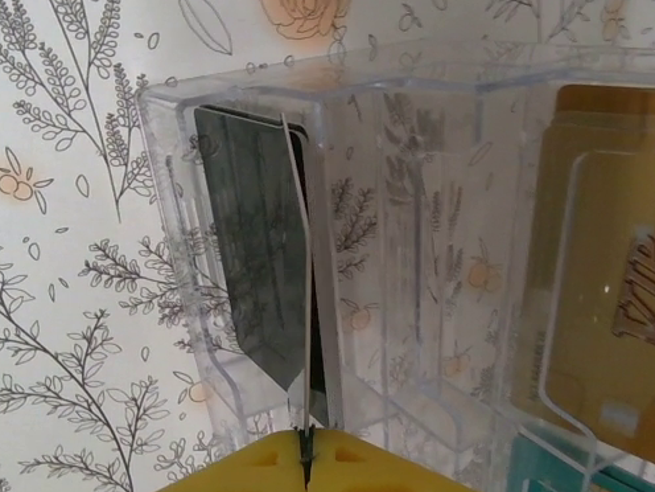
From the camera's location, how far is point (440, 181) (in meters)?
0.203

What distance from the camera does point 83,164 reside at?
0.141 m

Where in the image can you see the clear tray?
[400, 90]

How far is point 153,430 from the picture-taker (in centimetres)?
18.4

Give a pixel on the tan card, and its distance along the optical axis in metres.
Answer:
(625, 262), 0.120 metres

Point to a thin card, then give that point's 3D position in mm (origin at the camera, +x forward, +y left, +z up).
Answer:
[292, 247], at (127, 9, -1)

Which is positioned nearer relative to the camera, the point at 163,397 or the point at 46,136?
the point at 46,136

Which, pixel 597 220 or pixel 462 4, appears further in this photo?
pixel 462 4

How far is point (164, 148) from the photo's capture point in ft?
0.490

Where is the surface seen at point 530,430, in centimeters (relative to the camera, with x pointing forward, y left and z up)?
(15.4, -6.0, -5.5)

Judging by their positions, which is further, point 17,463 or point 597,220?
point 17,463

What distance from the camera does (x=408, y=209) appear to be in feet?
0.659

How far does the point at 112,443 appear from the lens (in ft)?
0.583

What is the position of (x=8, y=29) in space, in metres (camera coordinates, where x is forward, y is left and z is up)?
(0.122, 0.078, 0.053)

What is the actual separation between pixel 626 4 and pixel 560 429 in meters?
0.170

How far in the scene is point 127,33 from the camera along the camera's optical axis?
134 mm

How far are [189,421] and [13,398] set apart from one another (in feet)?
0.200

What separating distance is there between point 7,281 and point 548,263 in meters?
0.147

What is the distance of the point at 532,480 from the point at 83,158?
16.7 centimetres

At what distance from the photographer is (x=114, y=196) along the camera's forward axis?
148mm
